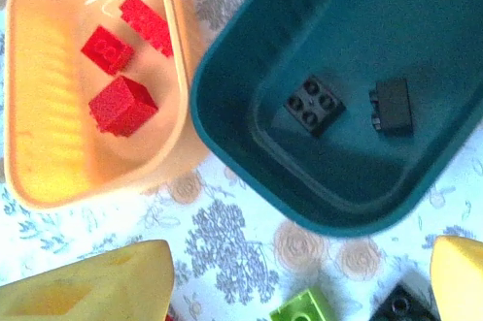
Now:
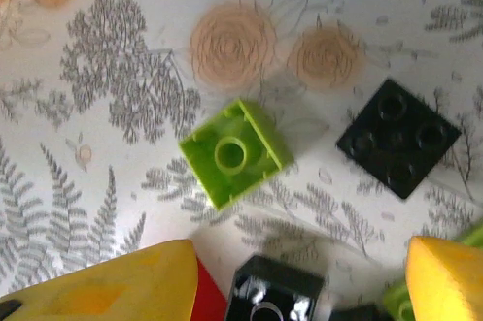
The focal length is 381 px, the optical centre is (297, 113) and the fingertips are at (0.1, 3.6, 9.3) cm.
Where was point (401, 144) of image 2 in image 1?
out of view
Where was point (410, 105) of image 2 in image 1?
[411, 305]
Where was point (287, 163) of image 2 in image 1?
out of view
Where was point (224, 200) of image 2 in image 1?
out of view
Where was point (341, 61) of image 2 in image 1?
[370, 262]
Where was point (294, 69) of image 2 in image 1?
[340, 264]
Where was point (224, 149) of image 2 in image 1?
[297, 320]
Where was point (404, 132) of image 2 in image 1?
out of view
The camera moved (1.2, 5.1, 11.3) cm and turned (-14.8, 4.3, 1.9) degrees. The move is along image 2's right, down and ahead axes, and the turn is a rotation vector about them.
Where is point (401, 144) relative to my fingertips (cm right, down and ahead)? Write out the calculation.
In image 1: out of view, so can't triangulate
Depth: about 12.8 cm
Right of the camera = (x - centre x) * depth / focal length = (401 - 297) * 12.8 / 381 = 3.5 cm
Down from the camera = (y - centre y) * depth / focal length = (144 - 113) * 12.8 / 381 = 1.0 cm
Offset = (right, down, depth) - fingertips = (3.5, 1.0, 12.8) - (0.1, 3.6, 9.3) = (3.4, -2.6, 3.5) cm
Is that point where the fingertips would close? no
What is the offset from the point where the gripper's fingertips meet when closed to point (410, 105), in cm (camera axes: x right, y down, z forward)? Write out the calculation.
In image 1: (411, 305)
Lens distortion: small
Corrected for the turn = (411, 305) rotated by (14.8, -4.3, -1.9) degrees = (376, 188)
Parallax in y = 188 - 105 = 83 px
Pixels from centre = 188 - 113 = 75 px
Depth = (focal length * move down - pixels from centre * move ahead) / parallax = (381 * 5.1 - 75 * 11.3) / 83 = (1943.1 - 847.5) / 83 = 1095.6 / 83 = 13.2 cm
Right of the camera = (x - centre x) * depth / focal length = (410 - 297) * 13.2 / 381 = 3.9 cm
Down from the camera = (y - centre y) * depth / focal length = (105 - 113) * 13.2 / 381 = -0.3 cm
Offset = (right, down, depth) - fingertips = (3.9, -0.3, 13.2) - (0.1, 3.6, 9.3) = (3.8, -3.9, 3.9) cm
Is that point where the fingertips would close? no
